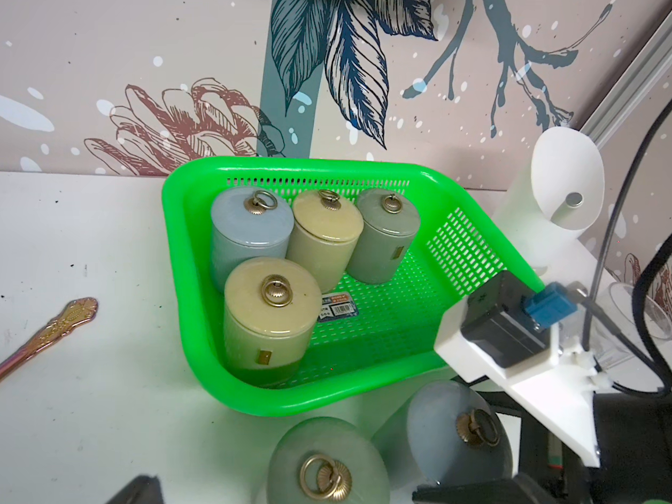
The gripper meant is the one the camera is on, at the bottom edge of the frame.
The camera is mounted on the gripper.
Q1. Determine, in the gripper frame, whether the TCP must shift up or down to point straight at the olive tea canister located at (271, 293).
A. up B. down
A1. B. down

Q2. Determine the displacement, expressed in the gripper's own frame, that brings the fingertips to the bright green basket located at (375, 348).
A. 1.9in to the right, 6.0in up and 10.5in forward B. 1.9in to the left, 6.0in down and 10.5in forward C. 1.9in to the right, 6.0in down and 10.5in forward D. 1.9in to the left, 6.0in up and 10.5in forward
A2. C. 1.9in to the right, 6.0in down and 10.5in forward

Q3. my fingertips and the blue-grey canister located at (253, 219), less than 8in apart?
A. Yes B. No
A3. B. No

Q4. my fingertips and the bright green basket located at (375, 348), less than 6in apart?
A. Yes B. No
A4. B. No

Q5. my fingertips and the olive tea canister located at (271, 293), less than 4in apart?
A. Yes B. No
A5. B. No

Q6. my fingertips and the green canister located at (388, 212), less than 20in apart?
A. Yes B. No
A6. A. Yes

